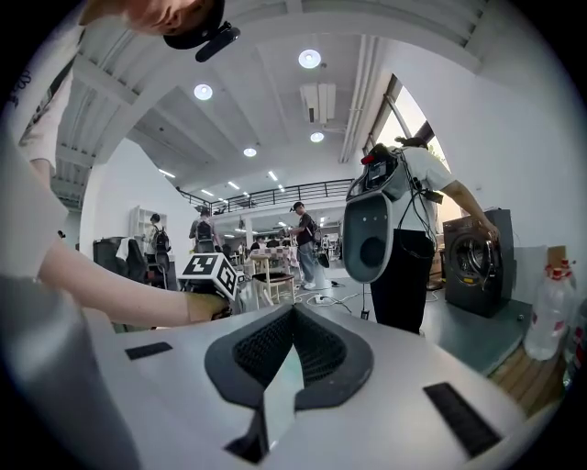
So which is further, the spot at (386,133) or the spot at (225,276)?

the spot at (386,133)

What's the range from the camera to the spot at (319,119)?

around 387 centimetres

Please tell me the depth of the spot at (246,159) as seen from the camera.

around 583 centimetres

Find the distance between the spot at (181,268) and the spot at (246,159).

around 530 centimetres

